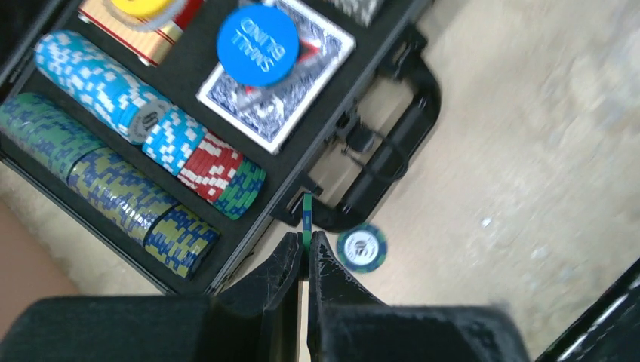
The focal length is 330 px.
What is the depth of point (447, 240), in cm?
25.2
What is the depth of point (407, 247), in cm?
25.5
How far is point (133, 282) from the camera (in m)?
0.275
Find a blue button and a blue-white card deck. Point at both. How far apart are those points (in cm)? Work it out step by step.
Blue button: pixel (259, 43), depth ≈ 19.2 cm
Blue-white card deck: pixel (265, 121), depth ≈ 20.8 cm
Offset in the image plane ≈ 4.3 cm
Depth offset = 20.8 - 19.2 = 1.6 cm
Total distance = √(offset in the image plane² + depth offset²) = √(4.3² + 1.6²) = 4.6 cm
